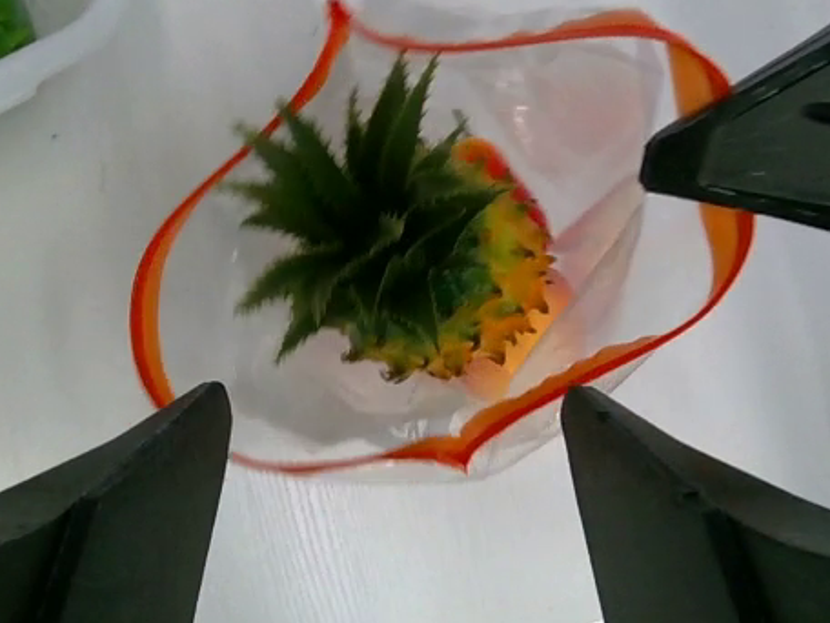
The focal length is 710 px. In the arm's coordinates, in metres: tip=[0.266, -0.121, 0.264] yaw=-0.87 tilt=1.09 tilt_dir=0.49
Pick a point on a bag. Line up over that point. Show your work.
Bag: pixel (556, 91)
Going straight down, the gripper lands at: (235, 425)
Gap right in the picture ≈ 0.201 m
Gap up in the picture ≈ 0.227 m
Picture right, in the arm's axes = (cos(yaw), sin(yaw)) = (cos(-0.87), sin(-0.87)) = (0.645, -0.764)
Picture up, in the arm's axes = (-sin(yaw), cos(yaw)) = (0.764, 0.645)
Move = gap right × picture right + gap up × picture up = 0.201 × (0.645, -0.764) + 0.227 × (0.764, 0.645) = (0.303, -0.007) m
New position = tip + move = (0.266, -0.121) + (0.303, -0.007) = (0.569, -0.128) m
Length of the move = √(0.303² + (-0.007)²) = 0.303 m
Lined up before moving (within 0.02 m)? 0.303 ≥ 0.02, so no
